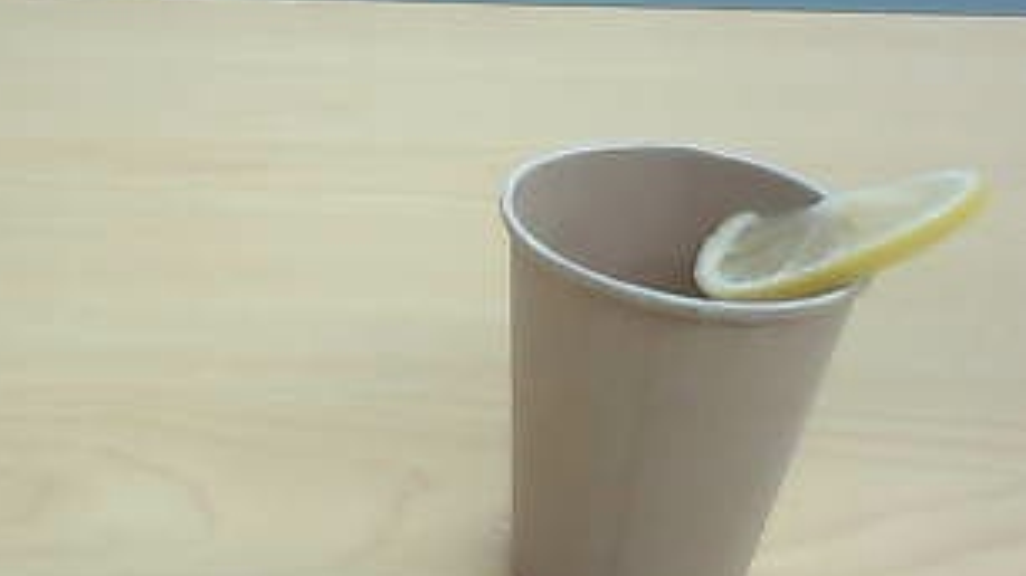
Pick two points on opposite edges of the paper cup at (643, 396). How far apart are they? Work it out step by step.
True size ≈ 6.2 cm
Edges: (509, 400), (814, 392)
Size in pixels = √((814 - 509)² + (400 - 392)²) = 305 px
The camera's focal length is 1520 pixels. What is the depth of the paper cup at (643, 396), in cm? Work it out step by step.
Distance = focal length × true size / size in pixels = 1520 × 6.2 / 305 = 30.9 cm
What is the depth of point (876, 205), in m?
0.307
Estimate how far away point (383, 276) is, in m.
0.482
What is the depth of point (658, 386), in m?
0.295
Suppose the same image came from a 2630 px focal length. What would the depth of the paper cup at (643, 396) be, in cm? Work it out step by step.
Distance = focal length × true size / size in pixels = 2630 × 6.2 / 305 = 53.5 cm
